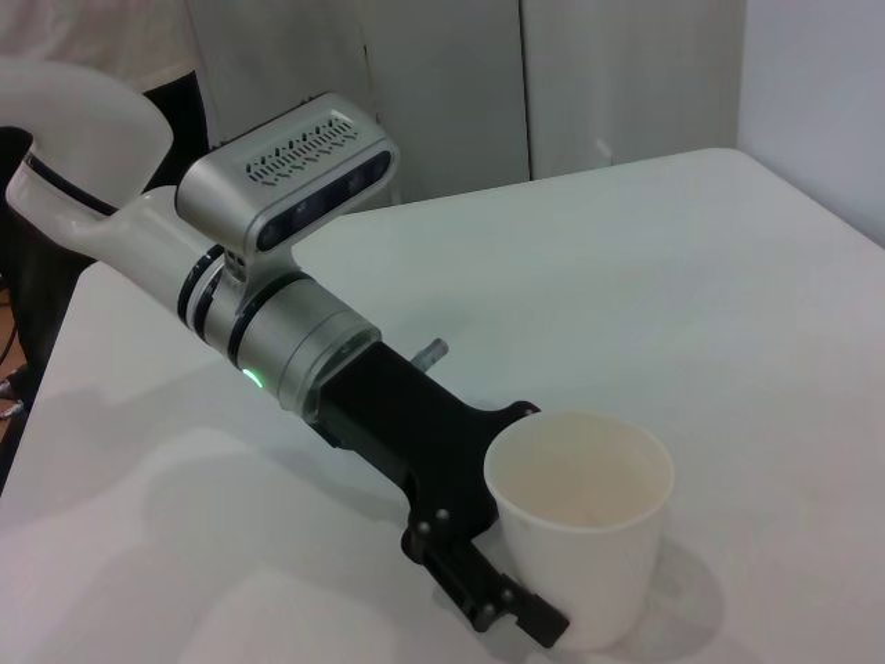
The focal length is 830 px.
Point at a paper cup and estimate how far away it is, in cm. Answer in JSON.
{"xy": [578, 480], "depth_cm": 34.2}
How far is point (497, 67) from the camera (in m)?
2.01
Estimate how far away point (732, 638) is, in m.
0.36
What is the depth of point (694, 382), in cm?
51.4
